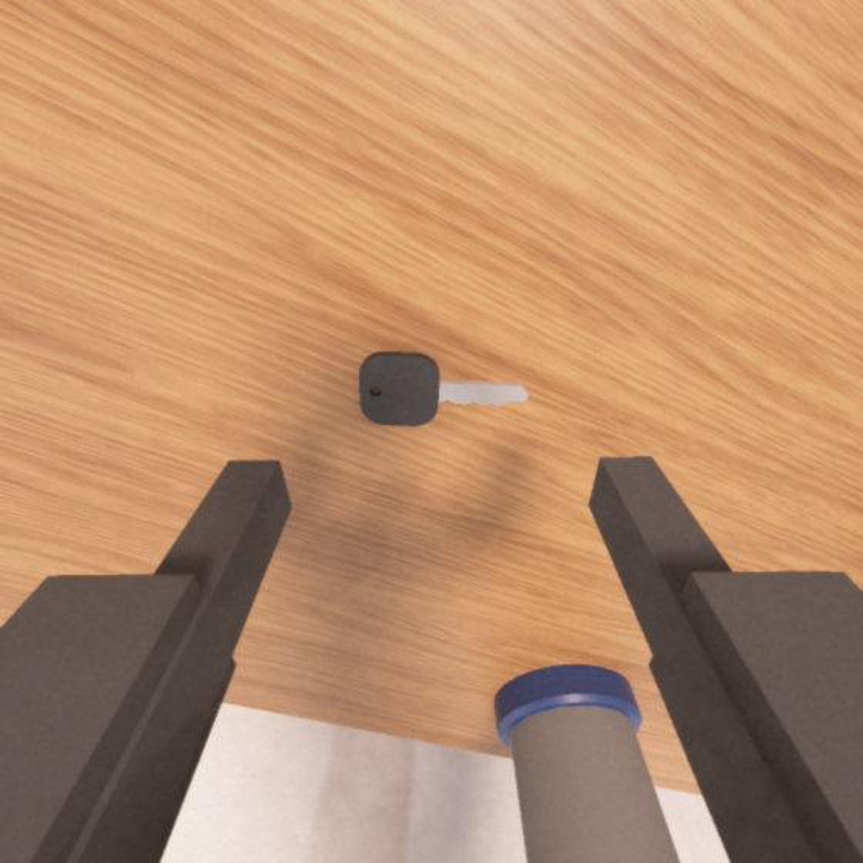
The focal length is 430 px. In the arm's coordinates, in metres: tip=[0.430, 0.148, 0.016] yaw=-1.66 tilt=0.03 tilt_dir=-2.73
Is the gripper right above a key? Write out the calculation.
Key: at (421, 389)
Going straight down, the gripper lands at: (434, 358)
Gap right in the picture ≈ -0.004 m
Gap up in the picture ≈ -0.009 m
Picture right, in the arm's axes = (cos(yaw), sin(yaw)) = (cos(-1.66), sin(-1.66)) = (-0.089, -0.996)
Picture up, in the arm's axes = (-sin(yaw), cos(yaw)) = (0.996, -0.089)
Move = gap right * picture right + gap up * picture up = -0.004 * (-0.089, -0.996) + (-0.009) * (0.996, -0.089) = (-0.009, 0.005) m
Target = tip + move = (0.430, 0.148) + (-0.009, 0.005) = (0.421, 0.153) m
Distance to move = sqrt((-0.009)^2 + 0.005^2) = 0.010 m
Lined up (within 0.02 m)? 0.010 < 0.02, so yes
